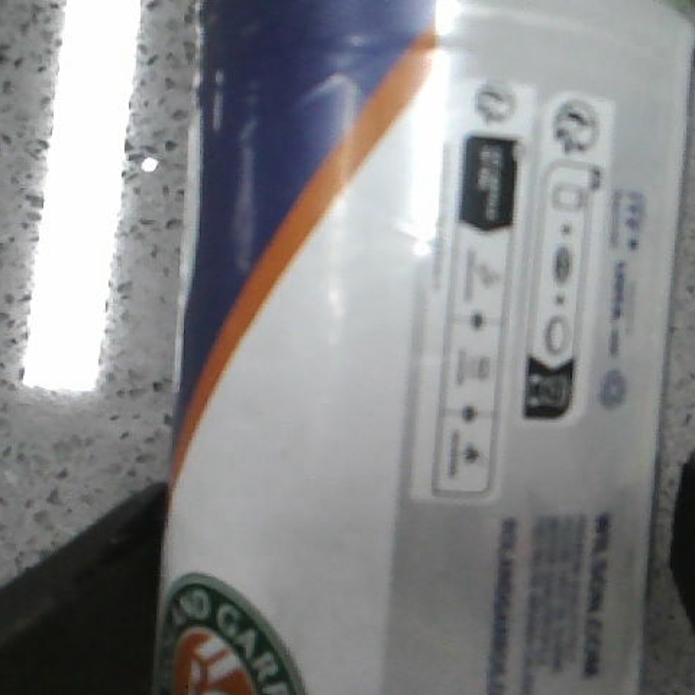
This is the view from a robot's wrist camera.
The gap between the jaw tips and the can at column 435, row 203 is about 6.1 cm.
